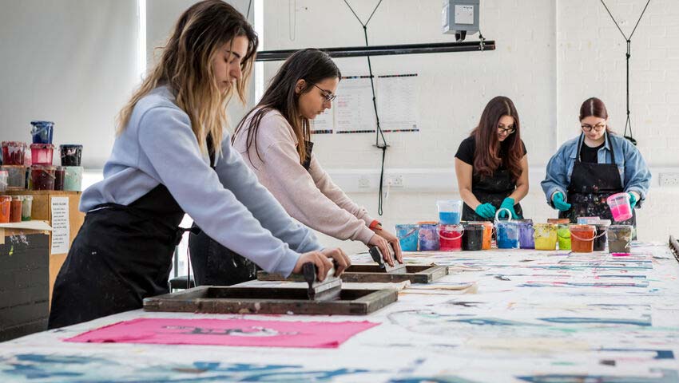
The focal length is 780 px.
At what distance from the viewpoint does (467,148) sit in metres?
4.46

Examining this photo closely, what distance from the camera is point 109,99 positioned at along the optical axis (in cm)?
603

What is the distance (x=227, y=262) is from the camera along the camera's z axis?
2.32m

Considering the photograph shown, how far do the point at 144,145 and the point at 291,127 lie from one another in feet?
3.13

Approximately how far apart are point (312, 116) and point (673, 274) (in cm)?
125

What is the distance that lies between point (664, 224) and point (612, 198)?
6.71 ft

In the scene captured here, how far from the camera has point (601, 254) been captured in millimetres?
3006

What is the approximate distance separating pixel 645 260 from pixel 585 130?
6.20 ft

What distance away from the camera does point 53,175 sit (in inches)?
173

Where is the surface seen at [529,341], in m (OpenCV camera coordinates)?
(0.28, 0.23, 1.17)

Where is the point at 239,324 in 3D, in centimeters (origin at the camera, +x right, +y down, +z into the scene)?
(-18, 23, 136)

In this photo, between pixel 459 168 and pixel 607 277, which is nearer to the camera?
pixel 607 277

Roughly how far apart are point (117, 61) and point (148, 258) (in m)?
4.58

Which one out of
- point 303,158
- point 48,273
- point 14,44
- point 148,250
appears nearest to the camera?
point 148,250

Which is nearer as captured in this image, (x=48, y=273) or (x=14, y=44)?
(x=48, y=273)

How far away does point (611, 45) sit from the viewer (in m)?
5.59

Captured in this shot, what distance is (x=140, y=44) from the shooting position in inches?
245

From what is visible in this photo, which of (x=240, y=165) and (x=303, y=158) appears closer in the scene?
(x=240, y=165)

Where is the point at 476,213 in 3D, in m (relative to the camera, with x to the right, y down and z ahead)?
(0.77, 0.12, 4.39)

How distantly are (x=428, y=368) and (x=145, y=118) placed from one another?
90 cm

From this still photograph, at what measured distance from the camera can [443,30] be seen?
478 cm

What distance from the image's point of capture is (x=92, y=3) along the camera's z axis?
5879 mm

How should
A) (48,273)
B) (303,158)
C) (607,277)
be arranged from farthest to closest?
1. (48,273)
2. (303,158)
3. (607,277)
